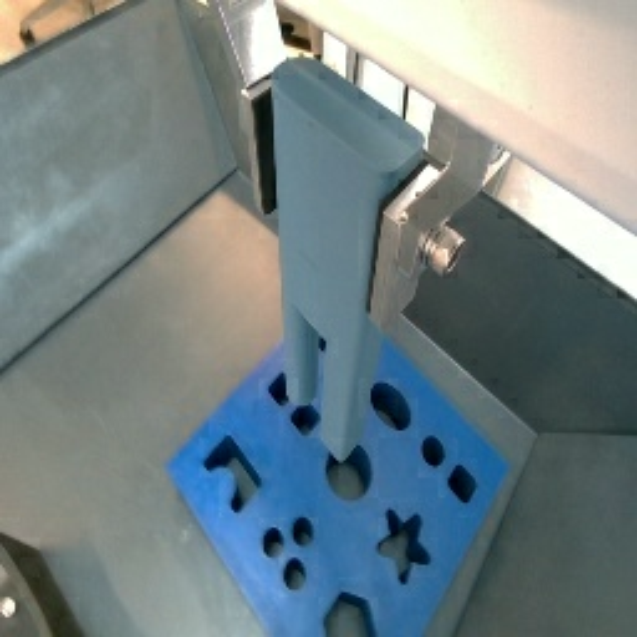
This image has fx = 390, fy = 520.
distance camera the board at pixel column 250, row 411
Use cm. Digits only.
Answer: 38.1
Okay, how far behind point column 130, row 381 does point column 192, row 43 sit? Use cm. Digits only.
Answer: 10.4
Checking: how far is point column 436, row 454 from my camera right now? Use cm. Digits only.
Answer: 38.1
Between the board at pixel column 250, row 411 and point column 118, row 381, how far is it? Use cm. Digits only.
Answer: 17.5
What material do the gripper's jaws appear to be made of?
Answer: Metal, with dark pads
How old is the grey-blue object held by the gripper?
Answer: The age of that object cannot be determined from the photo.
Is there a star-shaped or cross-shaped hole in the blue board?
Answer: Yes, the blue board has a hole of that kind.
